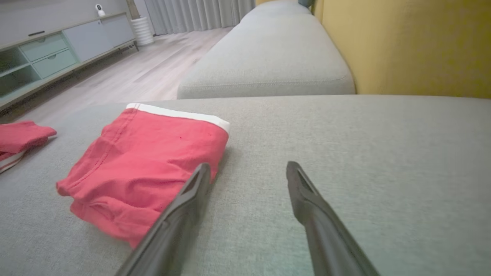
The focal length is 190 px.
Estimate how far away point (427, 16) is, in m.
0.336
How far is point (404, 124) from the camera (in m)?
0.267
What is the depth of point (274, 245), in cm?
16.8
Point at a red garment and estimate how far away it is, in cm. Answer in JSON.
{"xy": [130, 173], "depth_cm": 17.8}
